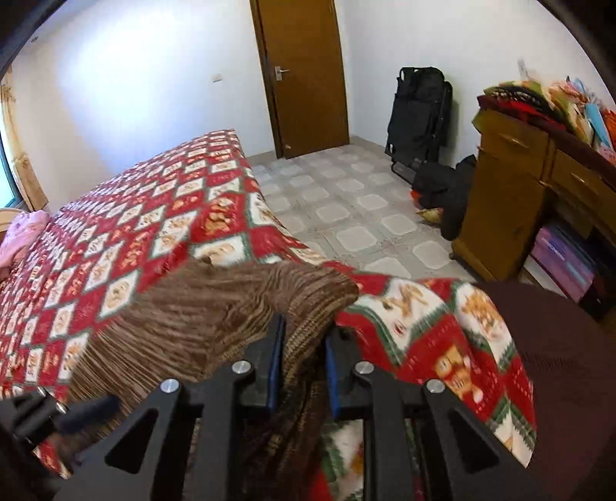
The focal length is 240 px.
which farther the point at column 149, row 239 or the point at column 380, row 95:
the point at column 380, row 95
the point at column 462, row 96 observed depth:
36.9 inches
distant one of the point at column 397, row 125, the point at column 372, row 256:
the point at column 397, row 125
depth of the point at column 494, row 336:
5.2 inches
